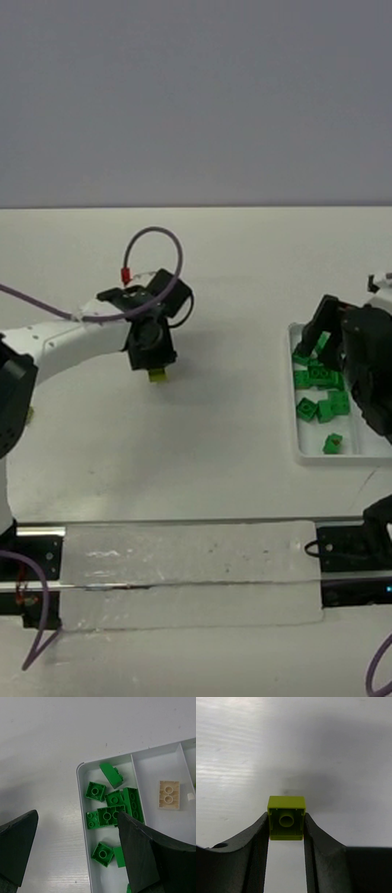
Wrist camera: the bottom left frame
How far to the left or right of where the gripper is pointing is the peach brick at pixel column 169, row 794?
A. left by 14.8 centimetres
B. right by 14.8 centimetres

B. right by 14.8 centimetres

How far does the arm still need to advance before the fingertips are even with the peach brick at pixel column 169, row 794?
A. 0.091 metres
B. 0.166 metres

A. 0.091 metres

